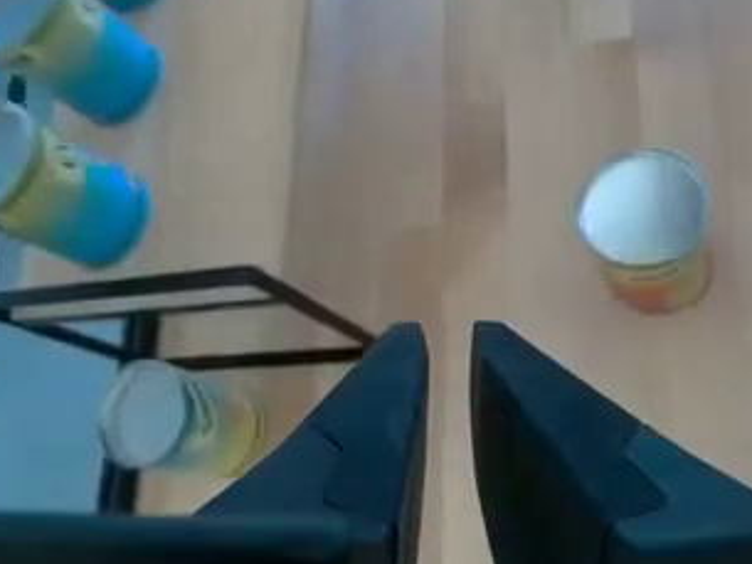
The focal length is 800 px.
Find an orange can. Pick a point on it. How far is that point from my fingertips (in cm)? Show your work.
Where the fingertips would meet: pixel (443, 359), depth ≈ 11.0 cm
Orange can: pixel (644, 198), depth ≈ 41.9 cm
Ahead = object depth − fingertip depth = 41.9 − 11.0 = 30.9 cm
Right of the fingertips ≈ 13.5 cm
Down from the fingertips ≈ -3.0 cm
Total distance = √(ahead² + right² + down²) = √(30.9² + 13.5² + (-3.0)²) = 33.9 cm
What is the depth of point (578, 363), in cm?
49.9
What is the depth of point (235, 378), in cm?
59.7
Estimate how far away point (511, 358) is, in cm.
9.3
